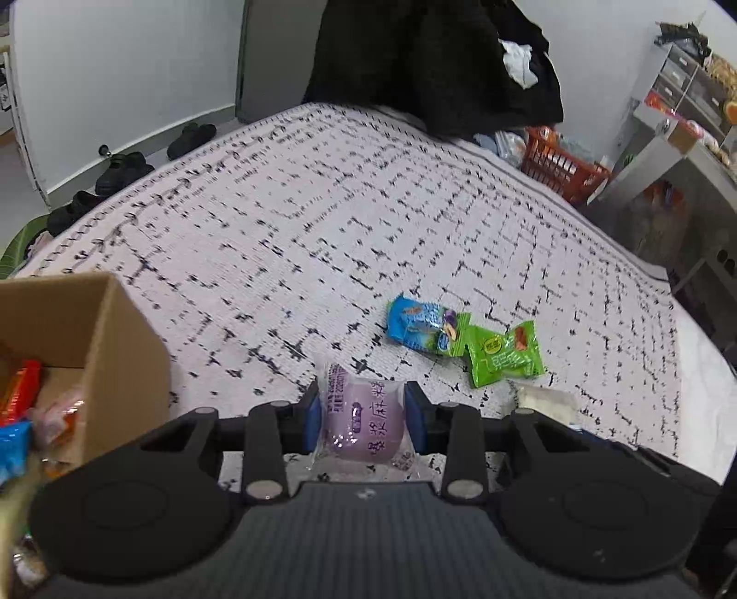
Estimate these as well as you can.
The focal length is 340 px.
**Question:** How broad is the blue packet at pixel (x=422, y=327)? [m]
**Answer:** 0.036

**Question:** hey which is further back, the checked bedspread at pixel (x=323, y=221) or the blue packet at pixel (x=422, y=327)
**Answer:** checked bedspread

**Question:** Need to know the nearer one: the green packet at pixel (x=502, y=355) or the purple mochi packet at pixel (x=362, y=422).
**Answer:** purple mochi packet

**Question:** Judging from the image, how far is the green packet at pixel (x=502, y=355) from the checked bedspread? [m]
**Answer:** 0.190

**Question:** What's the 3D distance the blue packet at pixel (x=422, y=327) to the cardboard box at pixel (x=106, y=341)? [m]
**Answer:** 0.192

